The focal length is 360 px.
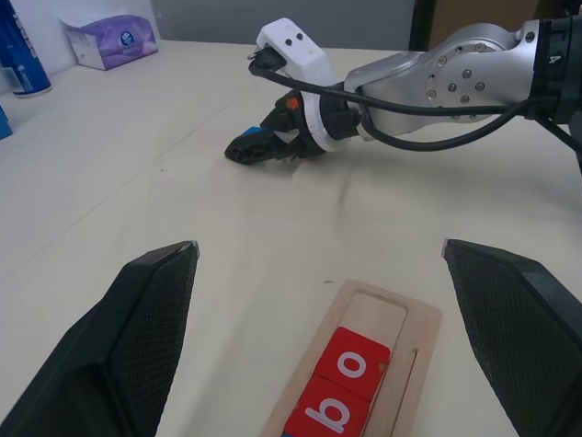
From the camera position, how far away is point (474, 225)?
26.7 cm

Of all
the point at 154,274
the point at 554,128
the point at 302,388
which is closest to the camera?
the point at 154,274

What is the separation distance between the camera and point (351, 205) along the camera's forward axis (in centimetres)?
29.6

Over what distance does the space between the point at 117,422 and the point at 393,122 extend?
0.27 metres

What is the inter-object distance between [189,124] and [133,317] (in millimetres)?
420

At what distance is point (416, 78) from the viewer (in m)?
0.25

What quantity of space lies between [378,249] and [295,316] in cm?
7.8

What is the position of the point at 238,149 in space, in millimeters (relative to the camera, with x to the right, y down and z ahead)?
(-50, -67, 357)

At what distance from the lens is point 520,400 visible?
7.1cm

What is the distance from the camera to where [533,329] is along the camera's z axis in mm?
67

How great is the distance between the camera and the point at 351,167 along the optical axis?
0.34m

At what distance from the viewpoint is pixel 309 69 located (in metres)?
0.29

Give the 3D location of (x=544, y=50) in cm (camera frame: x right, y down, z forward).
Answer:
(15.4, -10.3, 22.1)

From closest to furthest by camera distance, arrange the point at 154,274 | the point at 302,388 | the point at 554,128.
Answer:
the point at 154,274, the point at 302,388, the point at 554,128

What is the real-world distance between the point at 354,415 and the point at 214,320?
97 millimetres

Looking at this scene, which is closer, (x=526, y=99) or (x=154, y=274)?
(x=154, y=274)

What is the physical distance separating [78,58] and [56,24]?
0.06m

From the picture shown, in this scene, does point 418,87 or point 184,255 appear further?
point 418,87

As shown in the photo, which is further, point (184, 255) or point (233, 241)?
point (233, 241)

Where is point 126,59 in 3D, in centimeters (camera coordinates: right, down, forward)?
(-31.4, -30.6, 70.4)

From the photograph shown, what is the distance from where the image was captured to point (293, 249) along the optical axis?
26.5cm

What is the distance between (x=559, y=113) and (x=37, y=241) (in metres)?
0.39

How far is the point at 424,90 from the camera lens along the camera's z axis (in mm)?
255
